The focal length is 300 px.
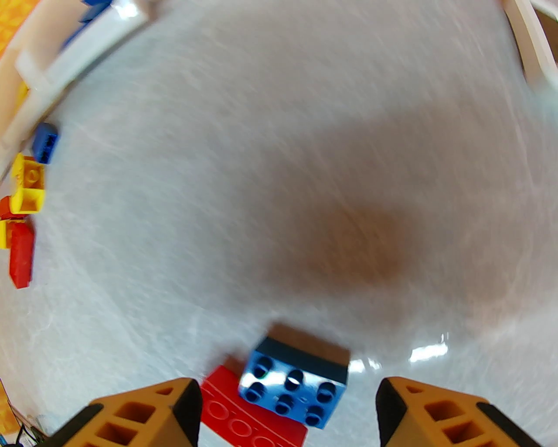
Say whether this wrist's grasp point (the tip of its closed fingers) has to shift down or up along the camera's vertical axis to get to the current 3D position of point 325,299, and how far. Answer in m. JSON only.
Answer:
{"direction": "up", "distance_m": 0.020}

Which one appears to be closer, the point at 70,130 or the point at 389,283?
the point at 389,283

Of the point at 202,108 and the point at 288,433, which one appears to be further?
the point at 202,108

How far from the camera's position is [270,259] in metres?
0.146

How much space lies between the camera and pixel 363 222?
5.22 inches

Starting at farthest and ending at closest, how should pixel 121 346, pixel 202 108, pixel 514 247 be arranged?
pixel 121 346 > pixel 202 108 > pixel 514 247

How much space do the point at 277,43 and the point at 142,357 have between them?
0.219 metres

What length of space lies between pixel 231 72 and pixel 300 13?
57mm

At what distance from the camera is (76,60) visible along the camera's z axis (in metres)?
0.148

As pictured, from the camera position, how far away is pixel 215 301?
155mm

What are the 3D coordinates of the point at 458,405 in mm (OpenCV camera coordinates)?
(52, 48, 62)

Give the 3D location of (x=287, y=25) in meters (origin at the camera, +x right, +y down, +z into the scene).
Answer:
(0.004, -0.126, 0.137)

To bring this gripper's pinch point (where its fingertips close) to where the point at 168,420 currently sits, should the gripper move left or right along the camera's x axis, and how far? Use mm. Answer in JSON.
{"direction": "left", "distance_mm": 31}

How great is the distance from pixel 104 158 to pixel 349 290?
0.612 feet

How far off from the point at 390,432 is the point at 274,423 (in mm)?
79

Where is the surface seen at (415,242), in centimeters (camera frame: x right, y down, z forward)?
(6.2, 0.1, 12.6)

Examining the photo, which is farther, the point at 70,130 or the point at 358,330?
the point at 70,130

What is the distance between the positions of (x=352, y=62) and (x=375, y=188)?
0.229 ft

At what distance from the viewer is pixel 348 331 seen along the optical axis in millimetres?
137

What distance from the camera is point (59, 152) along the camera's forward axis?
0.650ft

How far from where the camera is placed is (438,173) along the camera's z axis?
122 mm

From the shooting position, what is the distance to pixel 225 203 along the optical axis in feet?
0.495

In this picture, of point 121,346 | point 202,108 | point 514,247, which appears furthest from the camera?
point 121,346

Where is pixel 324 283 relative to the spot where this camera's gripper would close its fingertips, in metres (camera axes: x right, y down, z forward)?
(0.018, -0.028, 0.049)

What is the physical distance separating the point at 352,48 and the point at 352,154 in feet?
0.206

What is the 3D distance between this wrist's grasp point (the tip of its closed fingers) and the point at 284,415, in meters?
0.050

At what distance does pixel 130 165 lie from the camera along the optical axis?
170 millimetres
